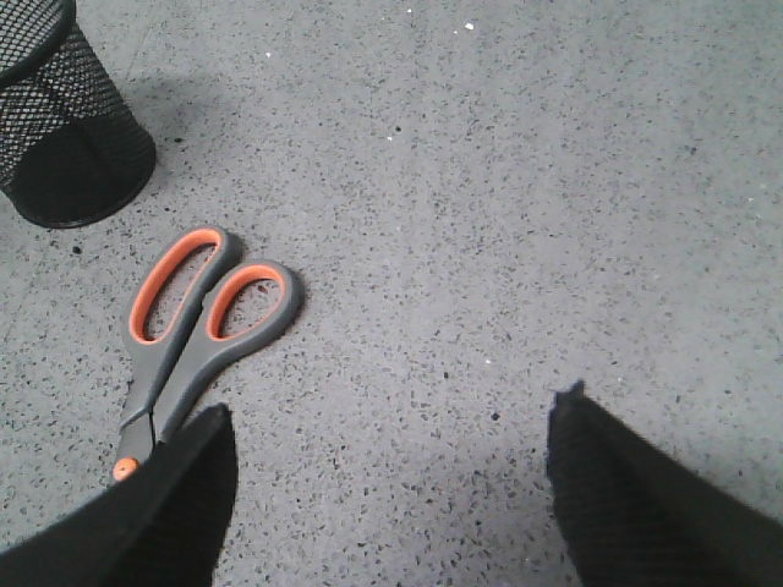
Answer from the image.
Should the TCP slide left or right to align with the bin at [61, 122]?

Pretty sure it's left.

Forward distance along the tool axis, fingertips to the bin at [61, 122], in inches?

Around 7.5 inches forward.

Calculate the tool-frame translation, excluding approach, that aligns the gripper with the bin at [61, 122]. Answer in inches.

It's 6.0 inches left and 1.6 inches up in the gripper's frame.

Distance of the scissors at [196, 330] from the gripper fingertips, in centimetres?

Distance is 17.9 centimetres.

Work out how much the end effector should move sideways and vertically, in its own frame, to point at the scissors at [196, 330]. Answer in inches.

You'd move 3.5 inches left and 1.8 inches down.

